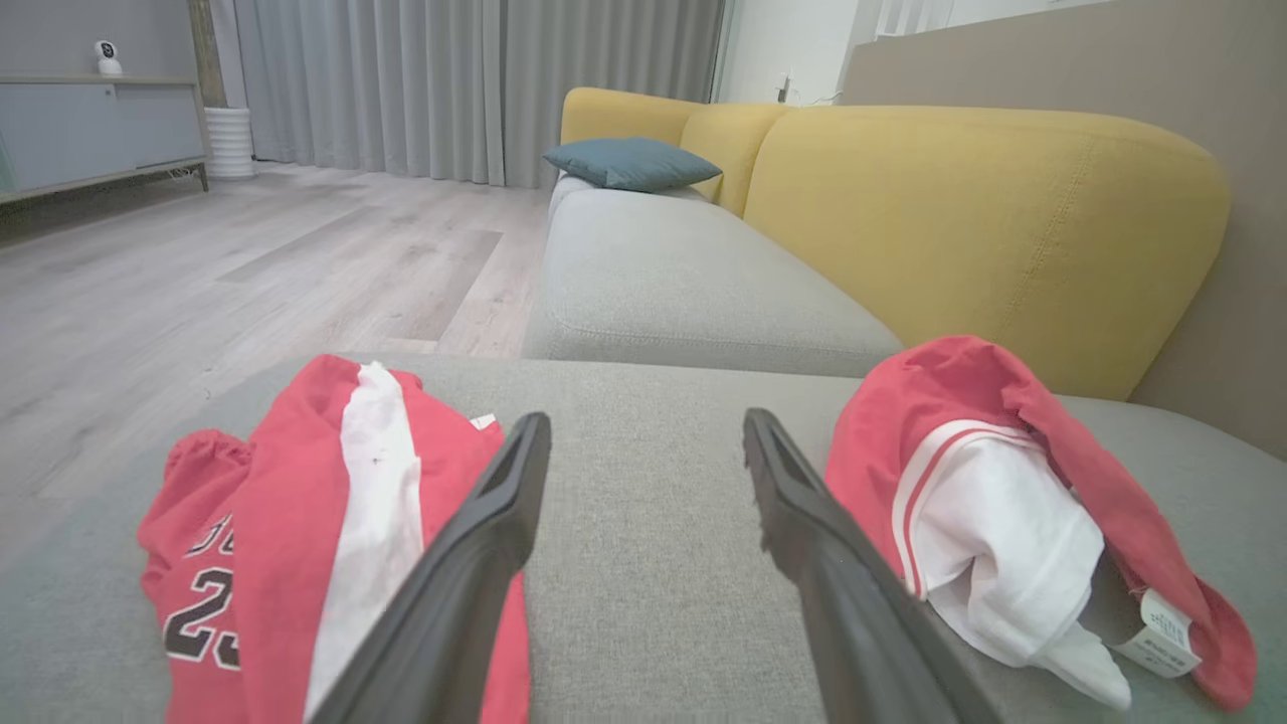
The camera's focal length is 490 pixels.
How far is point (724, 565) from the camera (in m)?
0.26
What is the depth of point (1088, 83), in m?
0.82
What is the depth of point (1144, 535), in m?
0.24
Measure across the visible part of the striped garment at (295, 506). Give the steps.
Real size: about 18.9 cm
Endpoints: (173, 681), (390, 371)
Size in pixels = sqrt((390 - 173)^2 + (681 - 371)^2) = 378 px
